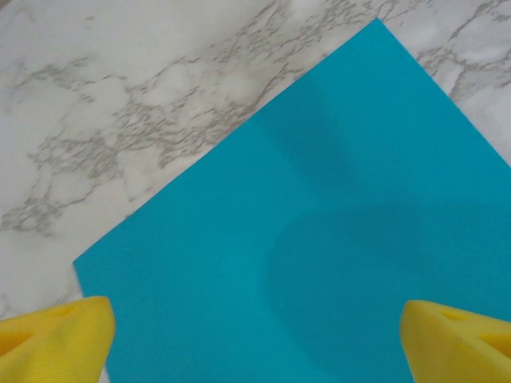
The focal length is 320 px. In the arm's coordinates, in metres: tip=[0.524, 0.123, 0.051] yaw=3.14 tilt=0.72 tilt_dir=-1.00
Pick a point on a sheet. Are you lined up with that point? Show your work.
Sheet: at (319, 200)
Where the gripper would land if lowered straight down: (293, 298)
Gap right in the picture: about 0.012 m
Gap up in the picture: about 0.037 m
Picture right, in the arm's axes = (cos(yaw), sin(yaw)) = (cos(3.14), sin(3.14)) = (-1.000, 0.002)
Picture up, in the arm's axes = (-sin(yaw), cos(yaw)) = (-0.002, -1.000)
Move = gap right * picture right + gap up * picture up = 0.012 * (-1.000, 0.002) + 0.037 * (-0.002, -1.000) = (-0.012, -0.037) m
Goal = tip + move = (0.524, 0.123) + (-0.012, -0.037) = (0.512, 0.086) m
Length of the move = sqrt((-0.012)^2 + (-0.037)^2) = 0.039 m
Lined up (within 0.02 m)? 0.039 >= 0.02, so no
